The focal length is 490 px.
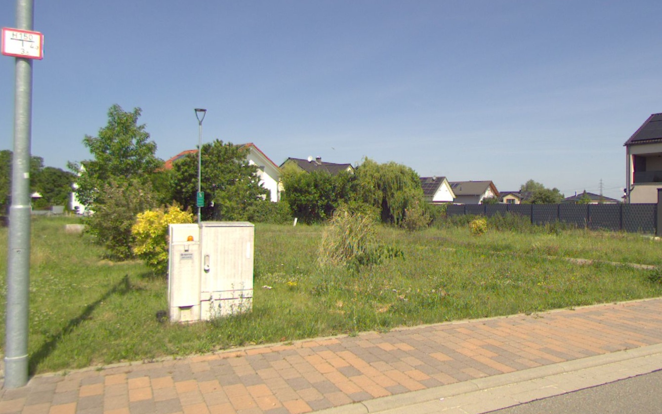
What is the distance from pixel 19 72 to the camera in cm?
397

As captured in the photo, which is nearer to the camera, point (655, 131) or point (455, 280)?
point (455, 280)

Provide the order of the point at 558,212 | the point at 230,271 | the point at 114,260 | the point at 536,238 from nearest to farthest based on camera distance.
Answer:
1. the point at 230,271
2. the point at 114,260
3. the point at 536,238
4. the point at 558,212

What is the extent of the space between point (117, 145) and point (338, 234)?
8.55m

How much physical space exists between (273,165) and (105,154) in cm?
4214

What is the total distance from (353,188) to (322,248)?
3539 cm

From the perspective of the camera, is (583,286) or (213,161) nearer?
(583,286)

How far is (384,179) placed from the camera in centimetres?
4663

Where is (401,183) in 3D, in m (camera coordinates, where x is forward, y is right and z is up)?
(46.87, 6.91, 2.24)

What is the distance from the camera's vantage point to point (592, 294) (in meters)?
7.14

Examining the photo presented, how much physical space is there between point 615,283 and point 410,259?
4.52m

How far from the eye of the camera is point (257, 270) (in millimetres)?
9016

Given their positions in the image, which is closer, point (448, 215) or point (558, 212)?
point (558, 212)

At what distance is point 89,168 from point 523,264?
44.4 ft

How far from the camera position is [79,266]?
9.71m

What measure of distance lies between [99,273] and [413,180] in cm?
4279

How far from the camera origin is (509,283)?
26.6 ft

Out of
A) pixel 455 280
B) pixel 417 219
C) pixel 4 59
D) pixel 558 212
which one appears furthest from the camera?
pixel 558 212

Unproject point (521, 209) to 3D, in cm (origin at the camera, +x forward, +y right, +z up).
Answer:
(4082, 1657, -20)

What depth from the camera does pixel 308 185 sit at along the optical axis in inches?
1611

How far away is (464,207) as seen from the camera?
144ft

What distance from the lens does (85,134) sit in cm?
1518

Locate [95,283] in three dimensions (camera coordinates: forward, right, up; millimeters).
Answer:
(8077, -3662, -1145)
